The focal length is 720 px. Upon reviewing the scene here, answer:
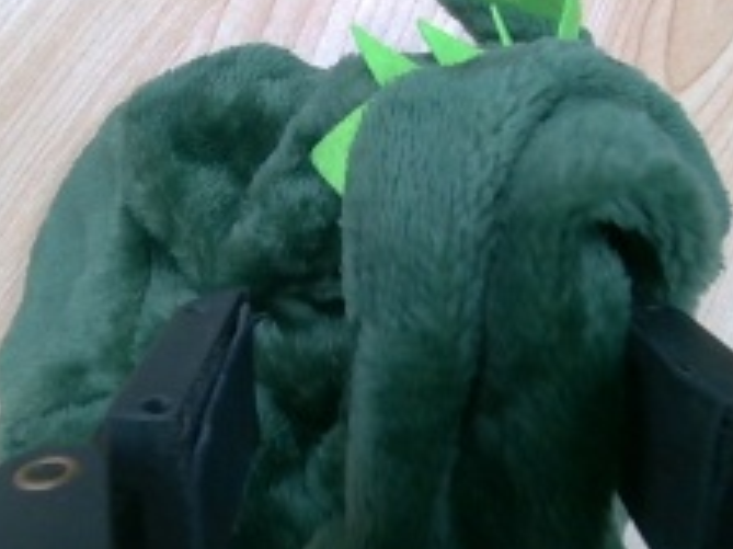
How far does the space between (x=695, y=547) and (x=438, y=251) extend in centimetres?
4.1

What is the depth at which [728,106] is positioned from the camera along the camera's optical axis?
0.682 ft

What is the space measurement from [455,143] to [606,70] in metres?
0.020

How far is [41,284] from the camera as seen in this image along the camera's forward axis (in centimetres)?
16.2

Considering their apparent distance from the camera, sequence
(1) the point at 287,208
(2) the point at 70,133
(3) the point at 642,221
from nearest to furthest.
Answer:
(3) the point at 642,221 < (1) the point at 287,208 < (2) the point at 70,133

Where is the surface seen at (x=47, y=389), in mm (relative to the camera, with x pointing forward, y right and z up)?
(136, -62, -22)

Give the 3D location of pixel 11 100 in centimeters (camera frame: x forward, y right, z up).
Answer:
(20.3, -10.2, 5.0)

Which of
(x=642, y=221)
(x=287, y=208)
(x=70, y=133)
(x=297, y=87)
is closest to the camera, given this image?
(x=642, y=221)

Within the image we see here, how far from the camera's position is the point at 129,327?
0.138 m

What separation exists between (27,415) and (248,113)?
0.072 metres

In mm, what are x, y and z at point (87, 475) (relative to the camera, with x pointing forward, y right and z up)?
(65, -26, -19)

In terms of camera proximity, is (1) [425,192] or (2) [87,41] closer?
(1) [425,192]

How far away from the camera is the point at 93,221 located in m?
0.158

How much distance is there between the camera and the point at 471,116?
7.7 centimetres

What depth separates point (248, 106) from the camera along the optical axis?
0.433ft

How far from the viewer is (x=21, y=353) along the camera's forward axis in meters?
0.152

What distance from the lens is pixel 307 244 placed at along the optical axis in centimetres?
10.5

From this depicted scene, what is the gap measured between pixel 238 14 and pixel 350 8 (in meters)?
0.033

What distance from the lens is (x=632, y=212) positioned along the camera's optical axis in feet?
0.244

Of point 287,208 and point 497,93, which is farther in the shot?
point 287,208

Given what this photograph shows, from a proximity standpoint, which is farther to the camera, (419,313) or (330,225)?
(330,225)

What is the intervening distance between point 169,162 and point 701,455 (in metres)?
0.110

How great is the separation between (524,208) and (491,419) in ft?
0.079
